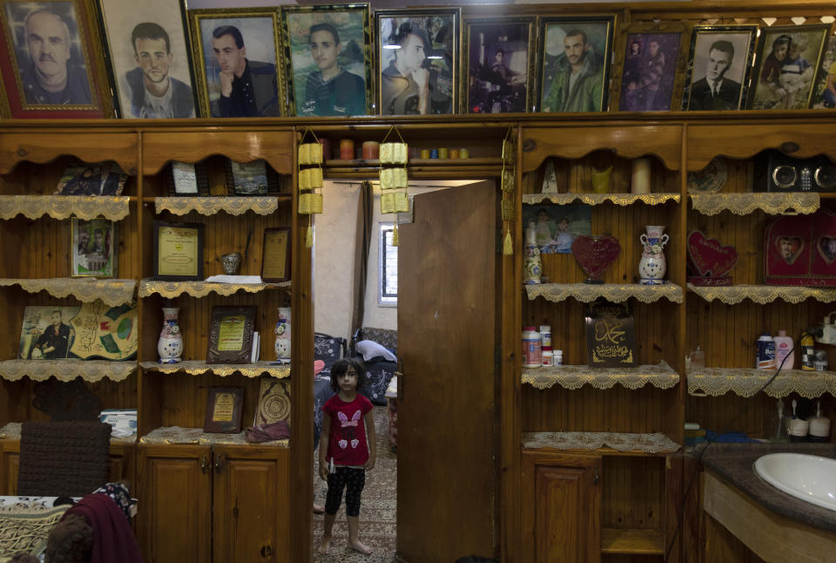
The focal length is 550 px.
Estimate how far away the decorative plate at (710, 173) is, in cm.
281.8
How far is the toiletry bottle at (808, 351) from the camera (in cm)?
273.0
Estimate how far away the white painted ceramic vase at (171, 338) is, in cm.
285.4
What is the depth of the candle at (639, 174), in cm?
273.6
